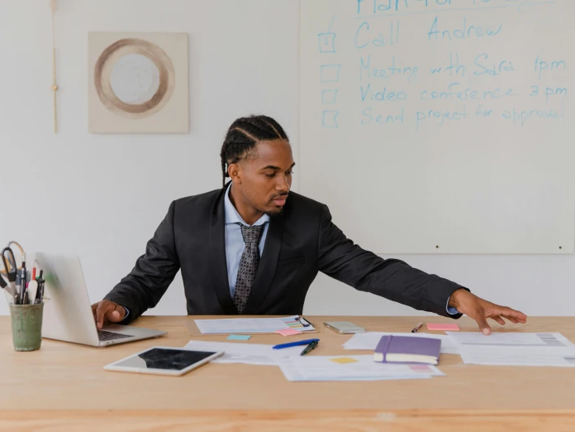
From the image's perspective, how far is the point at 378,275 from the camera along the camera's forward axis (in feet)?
6.06

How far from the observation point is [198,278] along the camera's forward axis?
6.47 ft

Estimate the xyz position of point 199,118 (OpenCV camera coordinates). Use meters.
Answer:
(-0.41, -0.45, 2.66)

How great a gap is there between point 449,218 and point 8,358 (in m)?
2.00

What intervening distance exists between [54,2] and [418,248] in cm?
200

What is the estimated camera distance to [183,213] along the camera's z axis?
79.8 inches

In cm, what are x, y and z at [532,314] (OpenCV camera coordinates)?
(115, 46, 273)

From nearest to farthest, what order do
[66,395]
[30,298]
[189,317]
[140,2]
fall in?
[66,395] < [30,298] < [189,317] < [140,2]

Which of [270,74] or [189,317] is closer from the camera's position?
[189,317]

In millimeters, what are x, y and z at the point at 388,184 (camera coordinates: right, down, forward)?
(468, -143, 2681)

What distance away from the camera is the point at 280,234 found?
77.7 inches

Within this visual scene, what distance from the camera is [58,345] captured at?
134cm

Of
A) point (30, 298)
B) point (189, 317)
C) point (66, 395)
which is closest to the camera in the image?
point (66, 395)

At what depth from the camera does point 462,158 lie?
267 centimetres

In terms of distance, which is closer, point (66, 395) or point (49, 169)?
point (66, 395)

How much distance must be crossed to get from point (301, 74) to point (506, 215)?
1141 millimetres

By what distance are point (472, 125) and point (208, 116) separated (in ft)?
3.96

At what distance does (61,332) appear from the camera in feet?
4.46

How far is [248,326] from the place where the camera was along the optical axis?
59.5 inches

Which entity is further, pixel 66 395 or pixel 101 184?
pixel 101 184

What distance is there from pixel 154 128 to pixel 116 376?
67.9 inches

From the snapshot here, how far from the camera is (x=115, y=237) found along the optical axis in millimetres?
2691

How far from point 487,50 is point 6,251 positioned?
7.17 feet
